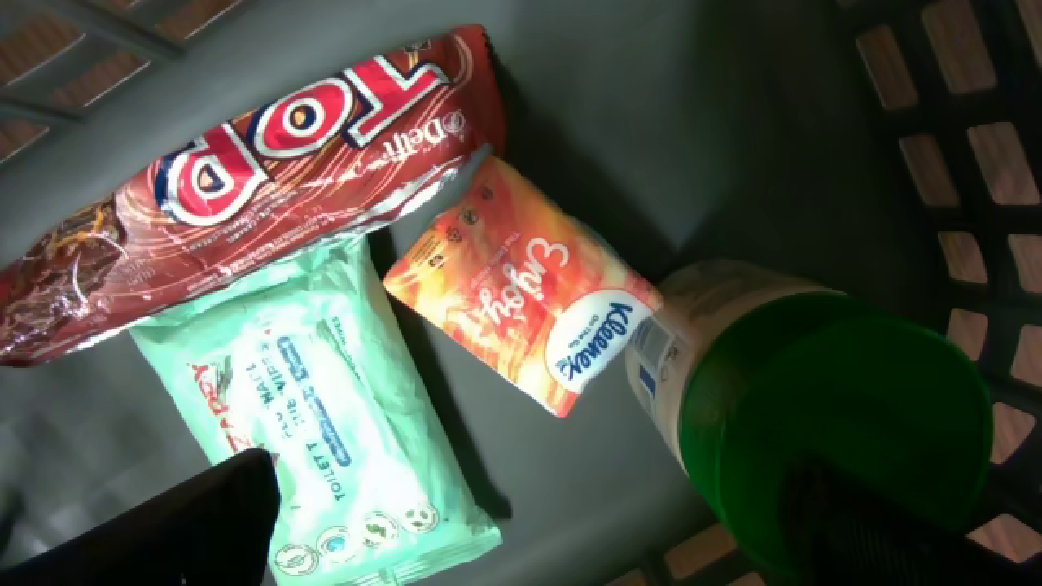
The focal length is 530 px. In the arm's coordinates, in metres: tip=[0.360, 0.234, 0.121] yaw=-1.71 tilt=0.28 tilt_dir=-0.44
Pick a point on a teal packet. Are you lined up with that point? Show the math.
Teal packet: pixel (277, 355)
Going straight down, the gripper lands at: (502, 356)
Offset right in the image ≈ -0.073 m
Offset up in the image ≈ -0.001 m
Image right, in the arm's axes = (cos(yaw), sin(yaw)) = (cos(-1.71), sin(-1.71)) = (-0.139, -0.990)
Image up, in the arm's axes = (-sin(yaw), cos(yaw)) = (0.990, -0.139)
Move = offset right × image right + offset up × image up = -0.073 × (-0.139, -0.990) + (-0.001) × (0.990, -0.139) = (0.009, 0.072) m
New position = tip + move = (0.360, 0.234) + (0.009, 0.072) = (0.369, 0.306) m
Length of the move = √(0.009² + 0.072²) = 0.073 m
Lined up (within 0.02 m)? 0.073 ≥ 0.02, so no
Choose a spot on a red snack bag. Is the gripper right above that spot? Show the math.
Red snack bag: pixel (313, 170)
Going straight down, the gripper lands at: (502, 356)
Offset right in the image ≈ -0.054 m
Offset up in the image ≈ 0.057 m
Image right, in the arm's axes = (cos(yaw), sin(yaw)) = (cos(-1.71), sin(-1.71)) = (-0.139, -0.990)
Image up, in the arm's axes = (-sin(yaw), cos(yaw)) = (0.990, -0.139)
Move = offset right × image right + offset up × image up = -0.054 × (-0.139, -0.990) + 0.057 × (0.990, -0.139) = (0.064, 0.046) m
New position = tip + move = (0.360, 0.234) + (0.064, 0.046) = (0.424, 0.280) m
Length of the move = √(0.064² + 0.046²) = 0.079 m
Lined up (within 0.02 m)? 0.079 ≥ 0.02, so no
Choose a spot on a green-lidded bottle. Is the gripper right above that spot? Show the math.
Green-lidded bottle: pixel (787, 376)
Going straight down, the gripper lands at: (502, 356)
Offset right in the image ≈ 0.060 m
Offset up in the image ≈ 0.012 m (measured in the arm's xy plane; from this camera angle, the point appears below the landing spot)
Image right, in the arm's axes = (cos(yaw), sin(yaw)) = (cos(-1.71), sin(-1.71)) = (-0.139, -0.990)
Image up, in the arm's axes = (-sin(yaw), cos(yaw)) = (0.990, -0.139)
Move = offset right × image right + offset up × image up = 0.060 × (-0.139, -0.990) + 0.012 × (0.990, -0.139) = (0.004, -0.061) m
New position = tip + move = (0.360, 0.234) + (0.004, -0.061) = (0.364, 0.173) m
Length of the move = √(0.004² + (-0.061)²) = 0.061 m
Lined up (within 0.02 m)? 0.061 ≥ 0.02, so no
